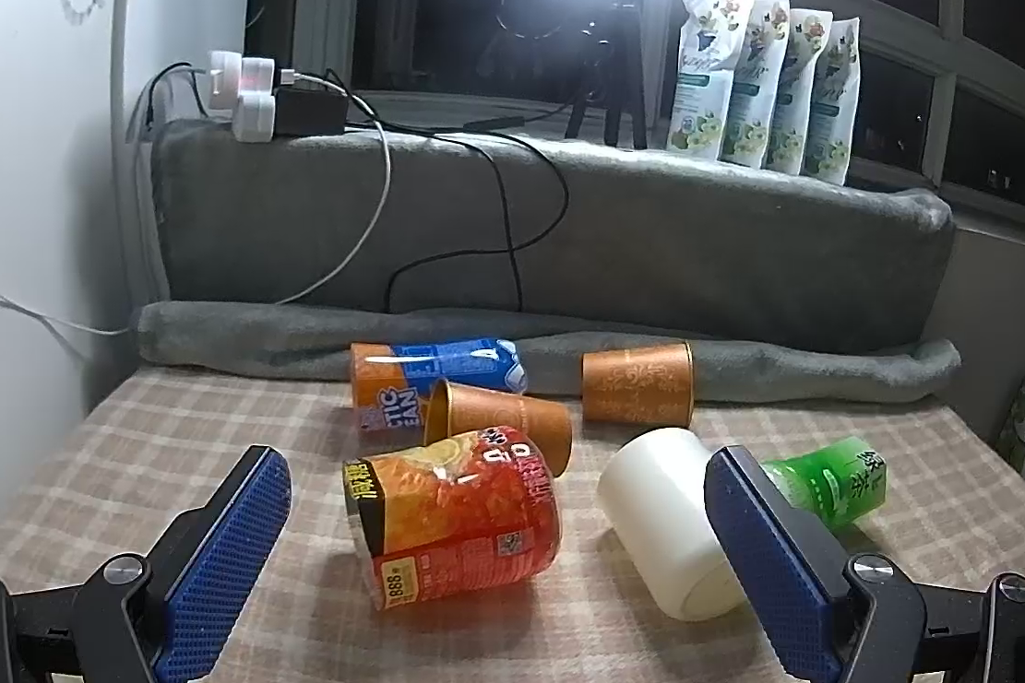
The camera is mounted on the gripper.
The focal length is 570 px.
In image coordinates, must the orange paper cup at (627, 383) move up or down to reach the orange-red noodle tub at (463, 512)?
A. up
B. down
B.
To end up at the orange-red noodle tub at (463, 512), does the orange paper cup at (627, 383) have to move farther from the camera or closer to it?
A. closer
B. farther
A.
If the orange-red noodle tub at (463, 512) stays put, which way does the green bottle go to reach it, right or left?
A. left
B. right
A.
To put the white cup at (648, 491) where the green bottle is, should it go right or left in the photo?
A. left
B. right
B.
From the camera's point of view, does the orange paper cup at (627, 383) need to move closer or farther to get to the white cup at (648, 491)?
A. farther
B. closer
B.
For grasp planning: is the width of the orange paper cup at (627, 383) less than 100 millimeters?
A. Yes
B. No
A.
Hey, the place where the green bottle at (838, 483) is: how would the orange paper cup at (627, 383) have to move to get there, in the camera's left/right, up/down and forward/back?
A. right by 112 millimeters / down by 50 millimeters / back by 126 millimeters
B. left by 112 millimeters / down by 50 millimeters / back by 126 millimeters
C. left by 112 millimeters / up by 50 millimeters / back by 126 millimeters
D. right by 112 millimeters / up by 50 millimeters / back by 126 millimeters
A.
